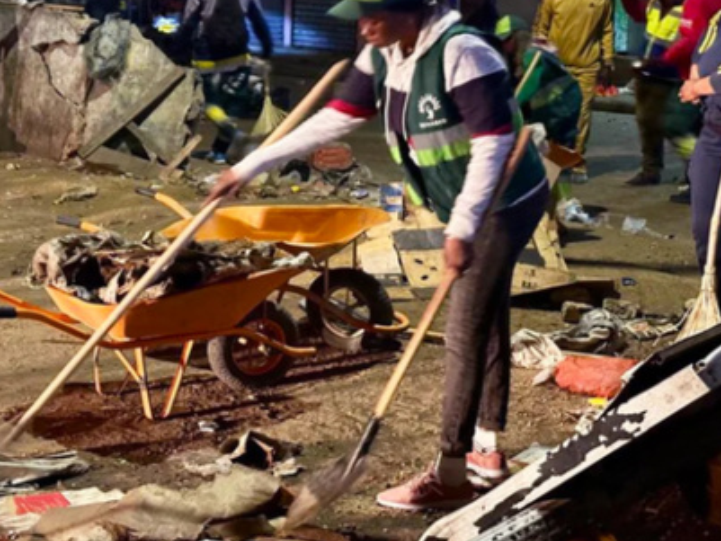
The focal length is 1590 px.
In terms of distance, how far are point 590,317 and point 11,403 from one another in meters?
2.83

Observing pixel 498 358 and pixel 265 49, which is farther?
pixel 265 49

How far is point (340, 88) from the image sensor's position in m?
5.60

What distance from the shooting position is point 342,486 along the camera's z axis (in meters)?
4.95

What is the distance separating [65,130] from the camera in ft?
41.4

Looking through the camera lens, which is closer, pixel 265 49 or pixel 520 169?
pixel 520 169

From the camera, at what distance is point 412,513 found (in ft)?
18.0

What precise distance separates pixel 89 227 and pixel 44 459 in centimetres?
135

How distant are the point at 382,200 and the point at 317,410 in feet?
12.7

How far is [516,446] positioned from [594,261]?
3.45 metres

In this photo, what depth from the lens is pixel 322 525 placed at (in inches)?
212

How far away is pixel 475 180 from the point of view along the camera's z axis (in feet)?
16.6

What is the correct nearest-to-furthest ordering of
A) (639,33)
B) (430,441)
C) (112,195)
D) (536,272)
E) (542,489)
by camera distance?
(542,489), (430,441), (536,272), (112,195), (639,33)

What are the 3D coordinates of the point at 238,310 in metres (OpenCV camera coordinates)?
(-0.50, 0.16, 6.52)

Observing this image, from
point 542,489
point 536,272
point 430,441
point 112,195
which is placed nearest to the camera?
point 542,489

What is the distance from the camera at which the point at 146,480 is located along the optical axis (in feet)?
19.0

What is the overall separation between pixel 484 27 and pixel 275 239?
219 inches

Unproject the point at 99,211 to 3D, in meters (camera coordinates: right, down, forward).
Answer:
(-1.80, -0.41, 10.97)

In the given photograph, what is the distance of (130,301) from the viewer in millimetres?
5844

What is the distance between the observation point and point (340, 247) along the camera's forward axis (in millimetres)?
7270

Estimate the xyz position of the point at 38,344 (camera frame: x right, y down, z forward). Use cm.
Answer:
(-155, 35, 767)

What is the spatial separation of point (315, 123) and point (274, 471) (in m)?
1.31

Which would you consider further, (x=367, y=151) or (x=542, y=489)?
(x=367, y=151)
